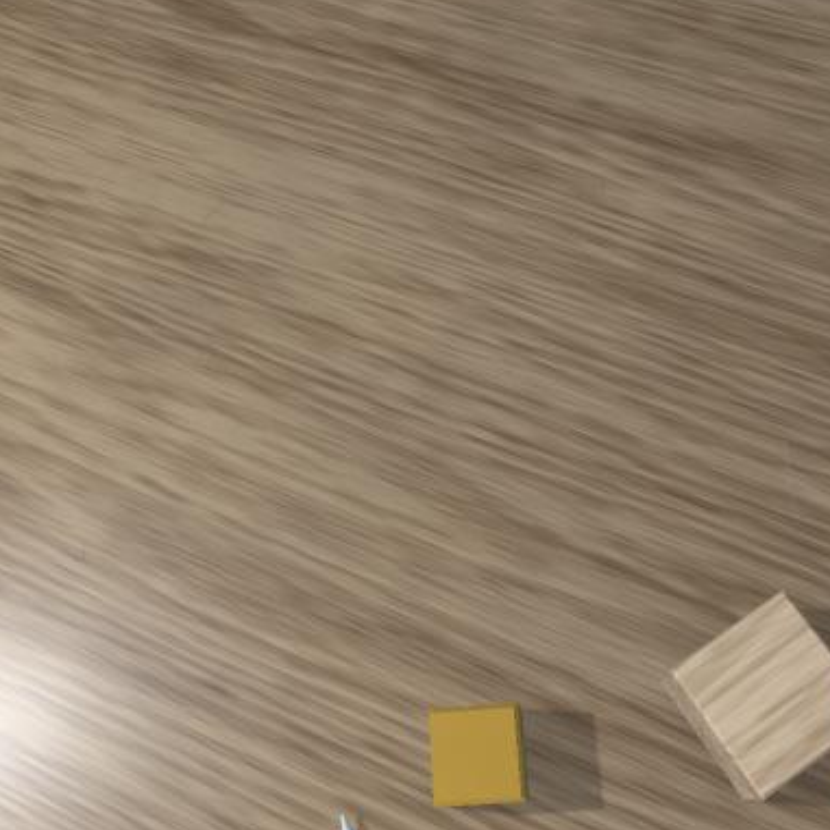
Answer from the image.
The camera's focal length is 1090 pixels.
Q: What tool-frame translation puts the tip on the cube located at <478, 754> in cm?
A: Head 2.1 cm right, 9.5 cm down and 16.3 cm forward.
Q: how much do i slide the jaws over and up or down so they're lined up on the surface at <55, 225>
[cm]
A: I'd say 13.1 cm left and 3.8 cm up.
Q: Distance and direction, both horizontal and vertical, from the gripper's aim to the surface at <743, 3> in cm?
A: Move 12.4 cm right and 12.0 cm up.
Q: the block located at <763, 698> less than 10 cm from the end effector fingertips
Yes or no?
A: No.
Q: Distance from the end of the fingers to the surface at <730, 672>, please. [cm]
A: The fingertips are 19.0 cm from the surface at <730, 672>.
